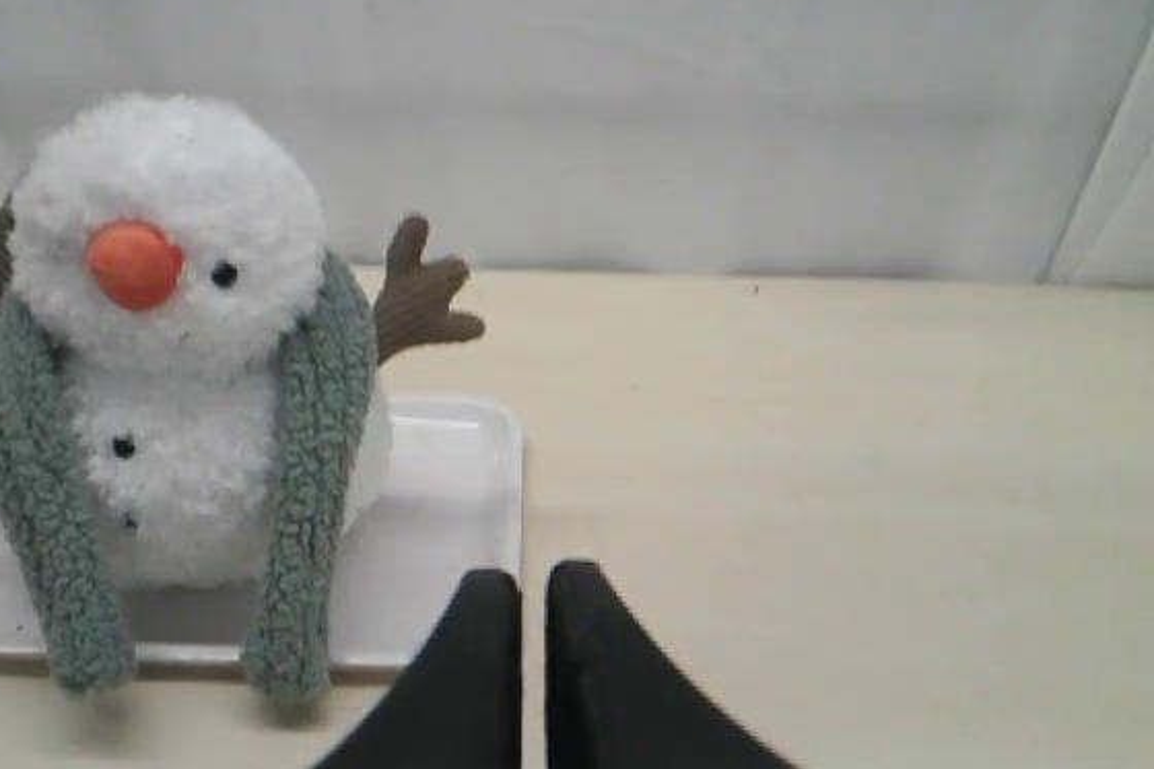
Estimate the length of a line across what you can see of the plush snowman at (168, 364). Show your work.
Physical span ≈ 18.8 cm
Edge pixels: (45, 648), (269, 134)
Span in the image = √((269 − 45)² + (648 − 134)²) = 561 px
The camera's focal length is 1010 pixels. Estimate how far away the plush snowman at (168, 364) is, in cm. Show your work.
Distance from the camera = focal length × physical span / span in the image = 1010 × 18.8 / 561 = 33.8 cm
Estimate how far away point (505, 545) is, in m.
0.438
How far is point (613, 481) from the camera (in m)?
0.491
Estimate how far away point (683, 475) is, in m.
0.496
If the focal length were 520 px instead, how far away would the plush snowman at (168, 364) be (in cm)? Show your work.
Distance from the camera = focal length × physical span / span in the image = 520 × 18.8 / 561 = 17.4 cm
